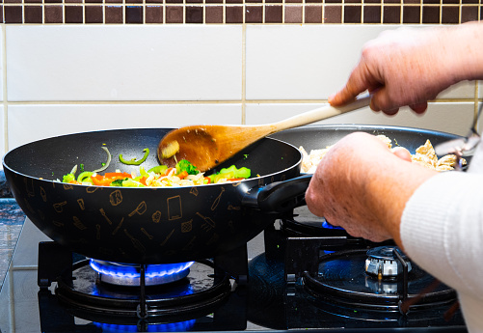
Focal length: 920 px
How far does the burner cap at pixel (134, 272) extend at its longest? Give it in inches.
I'd guess 3.4 inches.
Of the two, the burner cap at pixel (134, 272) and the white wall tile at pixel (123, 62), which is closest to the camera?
The burner cap is nearer the lens.
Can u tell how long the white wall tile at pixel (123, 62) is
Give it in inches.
Looks like 12.1 inches.
